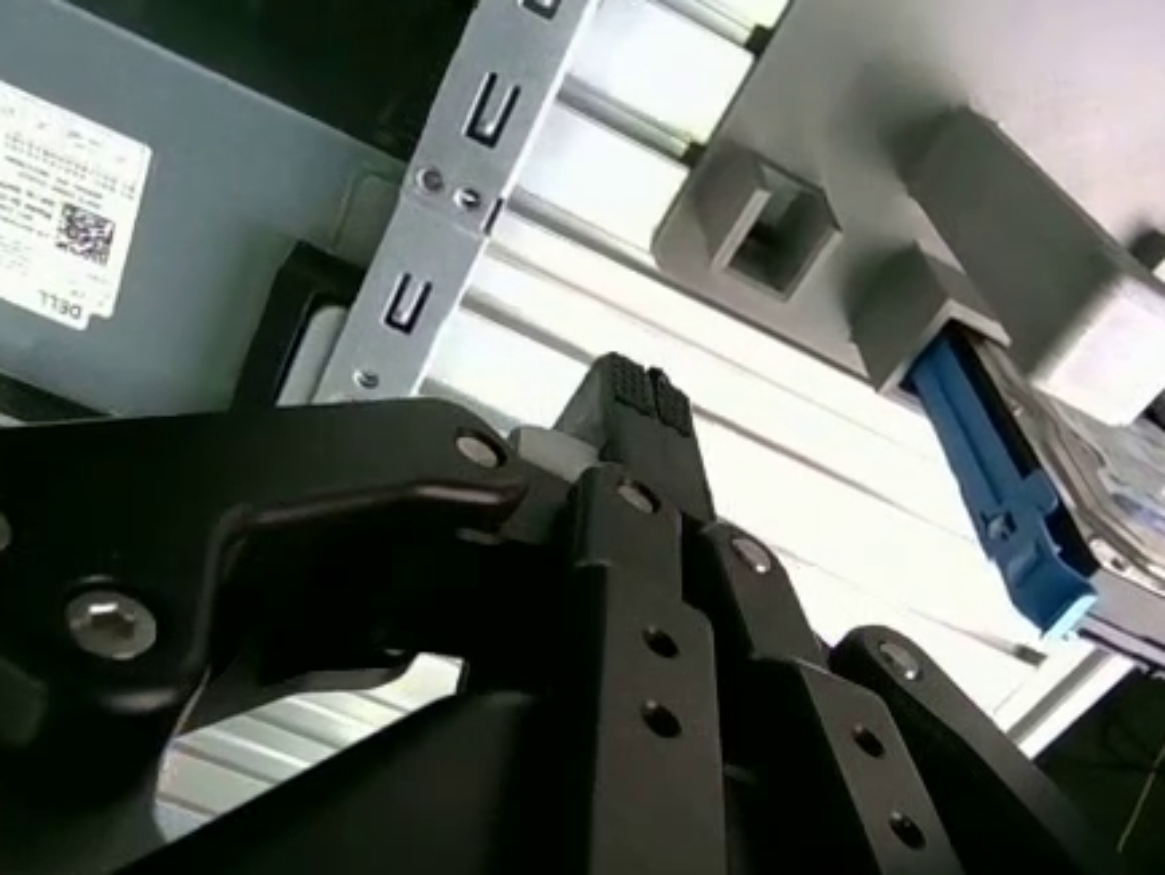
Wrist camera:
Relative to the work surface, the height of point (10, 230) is 16 centimeters.
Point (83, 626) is 29 centimeters above the work surface.
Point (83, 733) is 30 centimeters above the work surface.
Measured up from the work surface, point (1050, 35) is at 0 centimeters.
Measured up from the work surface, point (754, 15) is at 0 centimeters.
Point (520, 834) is 30 centimeters above the work surface.
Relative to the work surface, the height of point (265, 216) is 16 centimeters.
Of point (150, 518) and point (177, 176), point (150, 518) is higher.
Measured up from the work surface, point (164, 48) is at 16 centimeters.
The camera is 35 centimeters above the work surface.
